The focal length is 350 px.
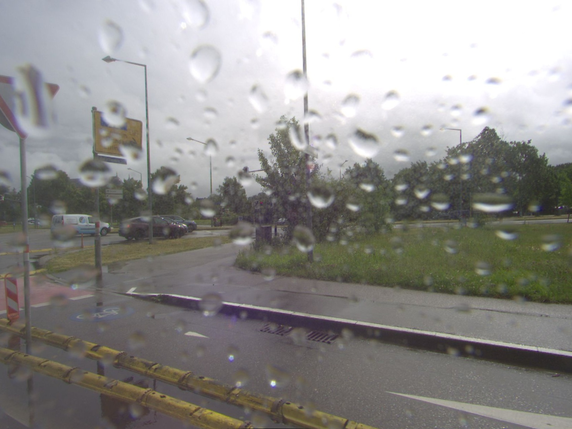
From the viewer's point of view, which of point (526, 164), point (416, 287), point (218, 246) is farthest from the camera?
point (526, 164)

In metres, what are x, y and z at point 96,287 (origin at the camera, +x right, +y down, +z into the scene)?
(-4.42, 1.64, 7.95)

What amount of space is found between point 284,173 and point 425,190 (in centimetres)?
5379

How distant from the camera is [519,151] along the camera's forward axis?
35.0m

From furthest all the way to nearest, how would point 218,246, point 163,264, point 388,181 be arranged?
point 388,181 > point 218,246 > point 163,264

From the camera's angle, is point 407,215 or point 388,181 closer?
point 388,181

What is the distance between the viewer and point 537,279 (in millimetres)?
6250

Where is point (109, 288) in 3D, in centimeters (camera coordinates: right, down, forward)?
(-403, 163, 780)

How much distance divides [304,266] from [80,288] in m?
5.25

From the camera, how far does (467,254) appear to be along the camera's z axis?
10549mm

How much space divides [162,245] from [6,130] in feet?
47.0

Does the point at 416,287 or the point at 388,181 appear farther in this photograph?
the point at 388,181

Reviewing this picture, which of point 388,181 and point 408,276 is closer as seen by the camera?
point 408,276

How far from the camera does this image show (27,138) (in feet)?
14.3

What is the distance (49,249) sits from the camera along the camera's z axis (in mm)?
17191

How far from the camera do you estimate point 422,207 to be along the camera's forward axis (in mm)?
71084

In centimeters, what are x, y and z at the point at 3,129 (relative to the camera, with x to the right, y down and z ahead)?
(-372, -107, 446)

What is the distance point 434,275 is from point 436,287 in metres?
0.49

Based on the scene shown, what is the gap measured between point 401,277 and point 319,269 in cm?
194

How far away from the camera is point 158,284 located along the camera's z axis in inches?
315

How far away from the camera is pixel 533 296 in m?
5.77

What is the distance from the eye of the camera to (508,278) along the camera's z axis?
6537 millimetres

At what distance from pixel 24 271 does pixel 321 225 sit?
1066 centimetres
